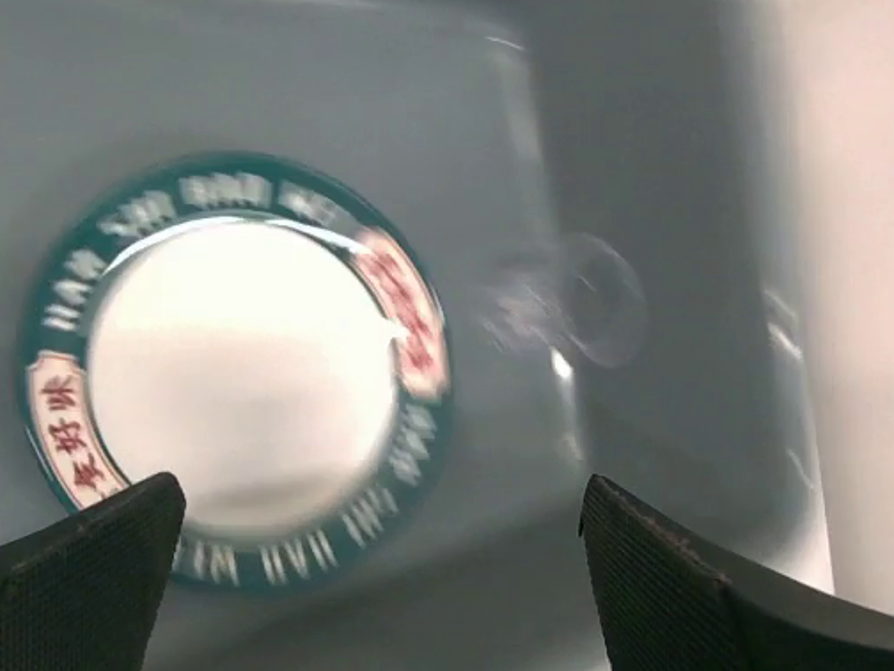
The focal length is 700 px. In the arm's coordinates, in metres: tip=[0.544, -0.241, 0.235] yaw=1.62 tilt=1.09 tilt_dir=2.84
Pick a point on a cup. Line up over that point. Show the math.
Cup: pixel (593, 302)
Spot straight below the gripper: (145, 481)
Offset right in the image ≈ 0.256 m
Offset up in the image ≈ 0.115 m
Image right, in the arm's axes = (cos(yaw), sin(yaw)) = (cos(1.62), sin(1.62)) = (-0.049, 0.999)
Image up, in the arm's axes = (-sin(yaw), cos(yaw)) = (-0.999, -0.049)
Move = offset right × image right + offset up × image up = 0.256 × (-0.049, 0.999) + 0.115 × (-0.999, -0.049) = (-0.127, 0.250) m
Target = tip + move = (0.544, -0.241) + (-0.127, 0.250) = (0.417, 0.009) m
Length of the move = √((-0.127)² + 0.250²) = 0.280 m
Lined up already (within 0.02 m)? 0.280 ≥ 0.02, so no
